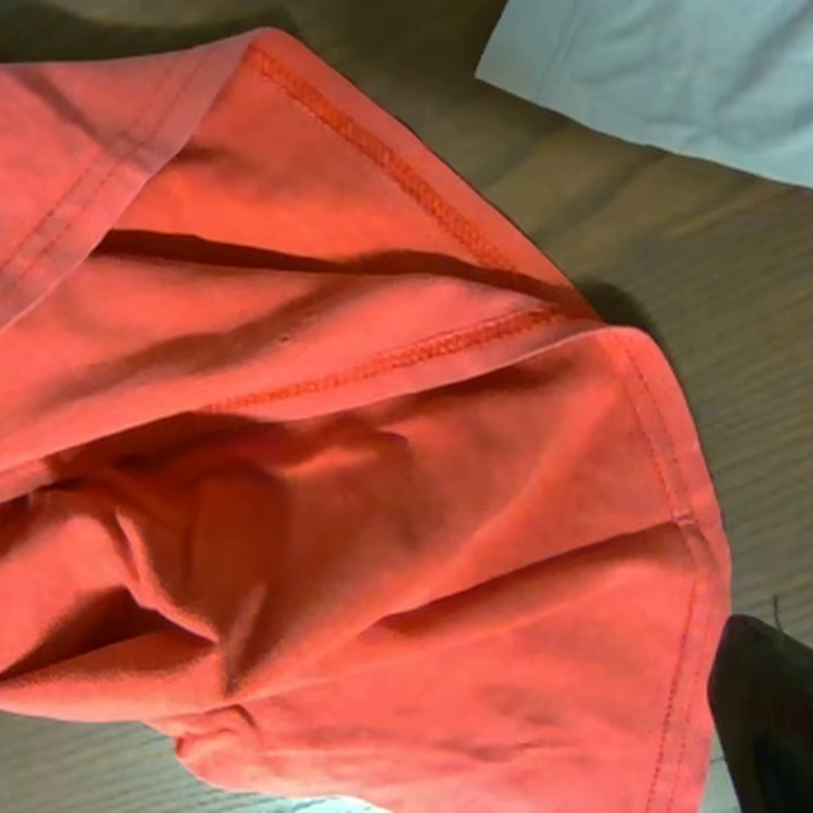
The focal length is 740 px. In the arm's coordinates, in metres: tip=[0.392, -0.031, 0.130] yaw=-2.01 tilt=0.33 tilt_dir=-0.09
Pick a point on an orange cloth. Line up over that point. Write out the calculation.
Orange cloth: pixel (118, 364)
Where the gripper would land: (400, 475)
Offset right in the picture ≈ -0.078 m
Offset up in the picture ≈ 0.033 m
Picture right, in the arm's axes = (cos(yaw), sin(yaw)) = (cos(-2.01), sin(-2.01)) = (-0.425, -0.905)
Picture up, in the arm's axes = (-sin(yaw), cos(yaw)) = (0.905, -0.425)
Move = offset right × picture right + offset up × picture up = -0.078 × (-0.425, -0.905) + 0.033 × (0.905, -0.425) = (0.063, 0.057) m
Target = tip + move = (0.392, -0.031) + (0.063, 0.057) = (0.455, 0.026) m
Length of the move = √(0.063² + 0.057²) = 0.085 m
Lined up before moving (within 0.02 m)? 0.085 ≥ 0.02, so no
